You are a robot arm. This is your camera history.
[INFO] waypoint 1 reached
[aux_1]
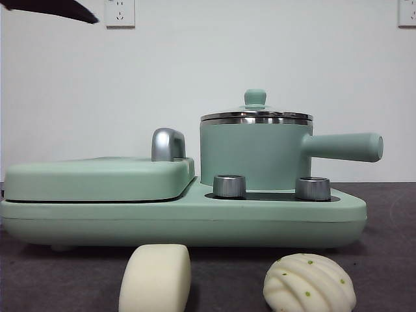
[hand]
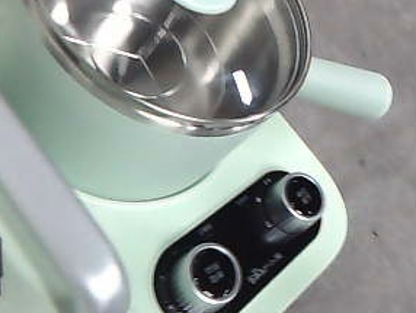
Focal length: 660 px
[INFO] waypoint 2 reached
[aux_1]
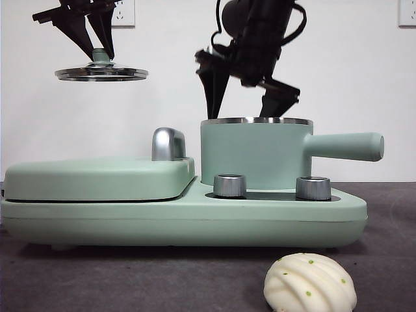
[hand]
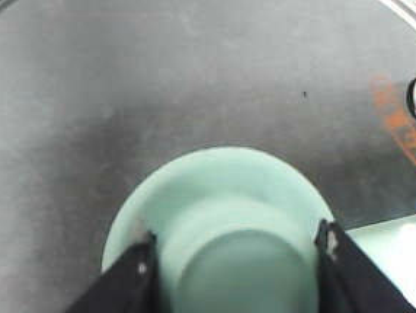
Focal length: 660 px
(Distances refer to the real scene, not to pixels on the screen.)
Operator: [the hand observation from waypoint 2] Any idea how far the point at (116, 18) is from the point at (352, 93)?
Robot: Around 151 millimeters
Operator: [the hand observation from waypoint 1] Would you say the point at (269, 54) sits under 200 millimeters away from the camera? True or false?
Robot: False
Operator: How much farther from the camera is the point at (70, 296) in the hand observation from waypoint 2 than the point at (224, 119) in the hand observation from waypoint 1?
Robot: 71 millimeters
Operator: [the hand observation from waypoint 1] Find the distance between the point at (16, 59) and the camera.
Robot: Around 329 millimeters
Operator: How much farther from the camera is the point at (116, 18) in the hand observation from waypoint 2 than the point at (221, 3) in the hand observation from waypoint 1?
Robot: 74 millimeters
